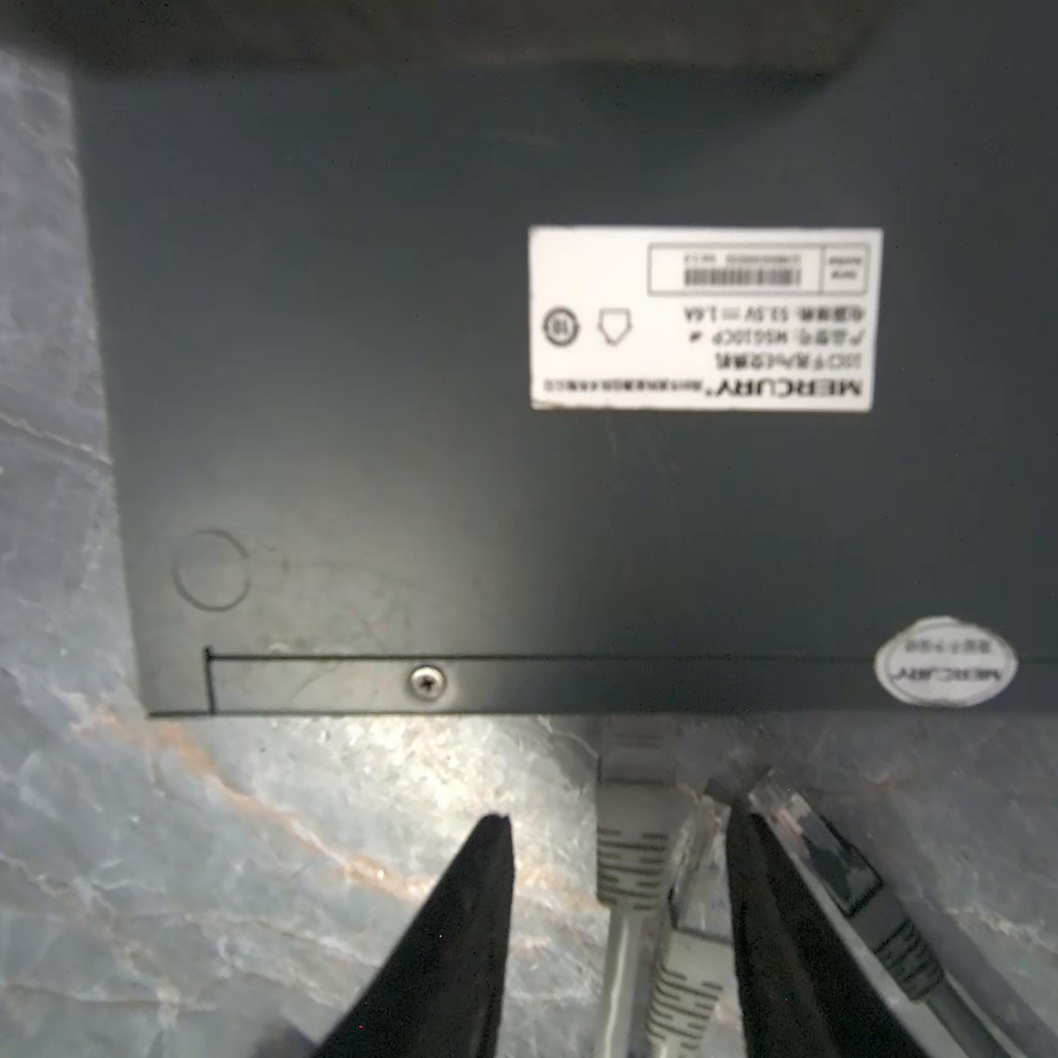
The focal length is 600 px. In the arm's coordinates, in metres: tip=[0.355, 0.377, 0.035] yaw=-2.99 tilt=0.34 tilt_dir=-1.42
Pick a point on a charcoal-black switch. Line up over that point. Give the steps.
Charcoal-black switch: at (679, 512)
Going straight down, the gripper lands at: (612, 775)
Error right in the image ≈ 0.010 m
Error up in the image ≈ 0.051 m
Image right, in the arm's axes = (cos(yaw), sin(yaw)) = (cos(-2.99), sin(-2.99)) = (-0.989, -0.151)
Image up, in the arm's axes = (-sin(yaw), cos(yaw)) = (0.151, -0.989)
Move = error right * image right + error up * image up = 0.010 * (-0.989, -0.151) + 0.051 * (0.151, -0.989) = (-0.002, -0.052) m
New position = tip + move = (0.355, 0.377) + (-0.002, -0.052) = (0.353, 0.325) m
Distance to move = sqrt((-0.002)^2 + (-0.052)^2) = 0.052 m
Lined up before the move (within 0.02 m)? 0.052 >= 0.02, so no
